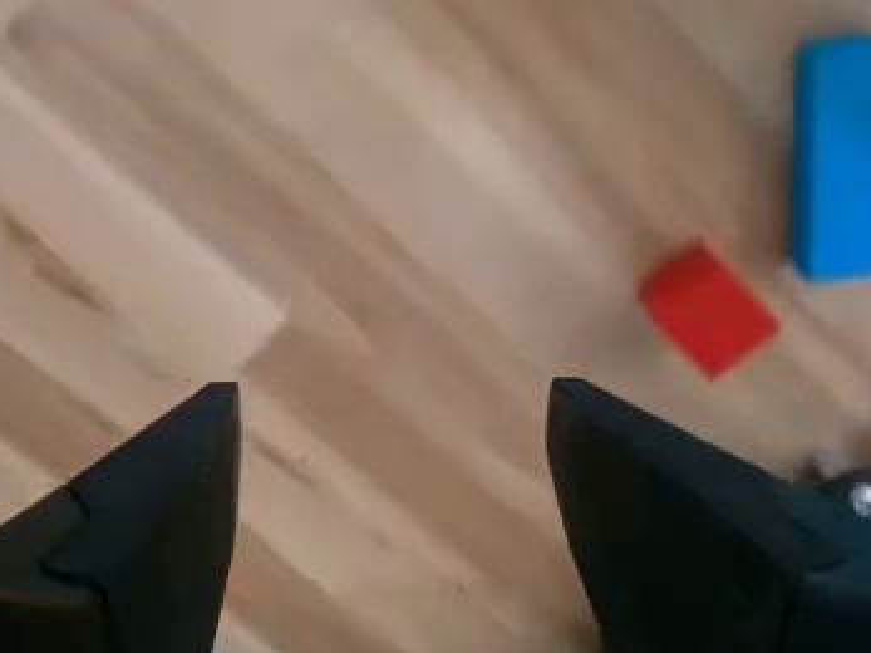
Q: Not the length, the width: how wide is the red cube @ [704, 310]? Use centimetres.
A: 4.3 centimetres
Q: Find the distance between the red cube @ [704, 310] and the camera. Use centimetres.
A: 27.6 centimetres
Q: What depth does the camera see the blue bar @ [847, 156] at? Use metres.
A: 0.258 metres
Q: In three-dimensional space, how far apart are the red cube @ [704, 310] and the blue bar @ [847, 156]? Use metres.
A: 0.065 metres
